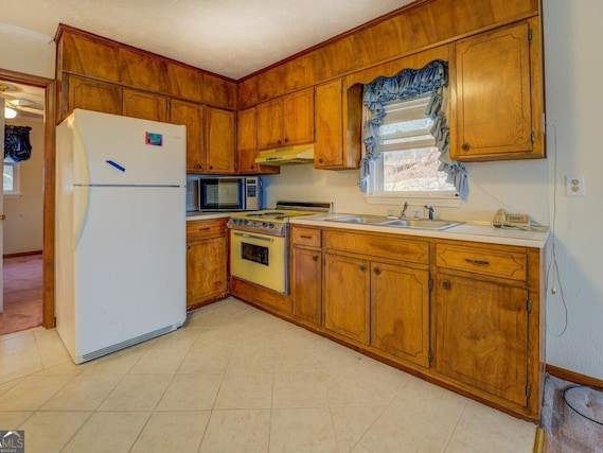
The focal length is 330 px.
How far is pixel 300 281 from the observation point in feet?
9.18

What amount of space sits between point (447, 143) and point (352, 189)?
0.95 meters

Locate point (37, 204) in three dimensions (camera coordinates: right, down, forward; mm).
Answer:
(-4748, -399, 5832)

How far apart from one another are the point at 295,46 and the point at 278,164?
1171 mm

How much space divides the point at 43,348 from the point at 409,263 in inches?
108

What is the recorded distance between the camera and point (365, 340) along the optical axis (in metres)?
2.34

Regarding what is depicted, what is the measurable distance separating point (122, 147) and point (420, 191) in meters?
2.30

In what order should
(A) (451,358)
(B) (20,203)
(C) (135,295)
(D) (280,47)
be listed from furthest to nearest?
(B) (20,203)
(D) (280,47)
(C) (135,295)
(A) (451,358)

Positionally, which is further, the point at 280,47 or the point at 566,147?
the point at 280,47

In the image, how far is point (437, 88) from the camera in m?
2.47

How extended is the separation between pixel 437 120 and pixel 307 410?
2.13m

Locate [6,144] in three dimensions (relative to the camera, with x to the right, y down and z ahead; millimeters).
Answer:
(-4803, -1329, 5277)

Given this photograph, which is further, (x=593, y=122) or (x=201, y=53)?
(x=201, y=53)

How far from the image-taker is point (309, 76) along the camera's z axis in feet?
9.92

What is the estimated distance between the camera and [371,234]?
89.1 inches

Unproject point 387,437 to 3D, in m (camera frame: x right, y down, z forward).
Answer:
(0.41, 1.02, 1.59)

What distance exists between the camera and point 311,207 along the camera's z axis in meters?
3.42

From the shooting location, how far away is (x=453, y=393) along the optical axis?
6.38ft

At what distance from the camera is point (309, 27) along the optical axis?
8.54ft

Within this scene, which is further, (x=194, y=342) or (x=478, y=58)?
(x=194, y=342)

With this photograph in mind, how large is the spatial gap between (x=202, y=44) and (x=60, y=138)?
4.60 ft

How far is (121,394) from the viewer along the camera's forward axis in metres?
1.90

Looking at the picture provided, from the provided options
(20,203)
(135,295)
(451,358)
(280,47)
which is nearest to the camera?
(451,358)
